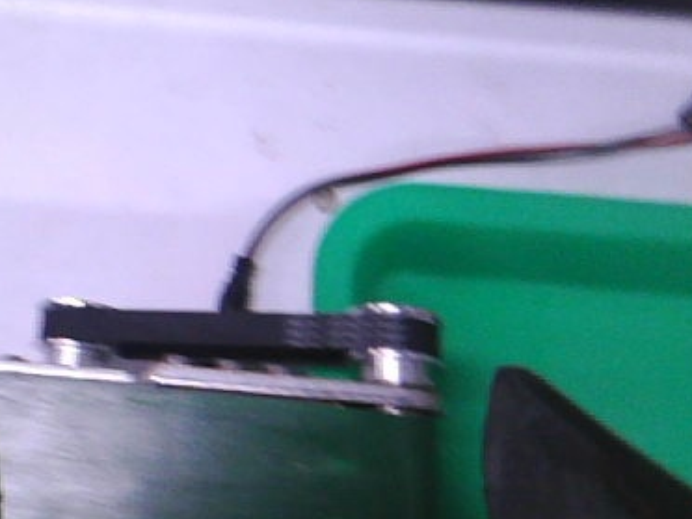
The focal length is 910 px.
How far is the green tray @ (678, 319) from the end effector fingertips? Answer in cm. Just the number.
25.9
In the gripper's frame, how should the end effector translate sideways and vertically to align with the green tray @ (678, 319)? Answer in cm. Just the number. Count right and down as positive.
(15.2, 8.2)
